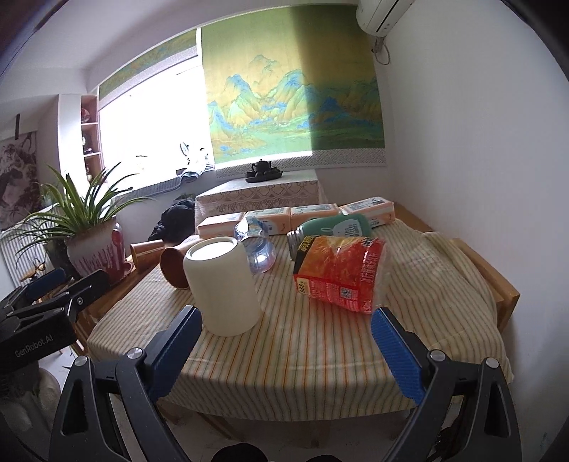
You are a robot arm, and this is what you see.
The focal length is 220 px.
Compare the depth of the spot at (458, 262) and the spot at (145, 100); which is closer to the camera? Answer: The spot at (458, 262).
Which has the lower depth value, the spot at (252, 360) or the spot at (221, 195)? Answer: The spot at (252, 360).
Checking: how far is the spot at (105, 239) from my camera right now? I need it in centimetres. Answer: 36.0 centimeters.
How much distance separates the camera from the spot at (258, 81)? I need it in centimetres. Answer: 143.7 centimeters.
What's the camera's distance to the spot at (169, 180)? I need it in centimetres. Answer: 186.9 centimeters.
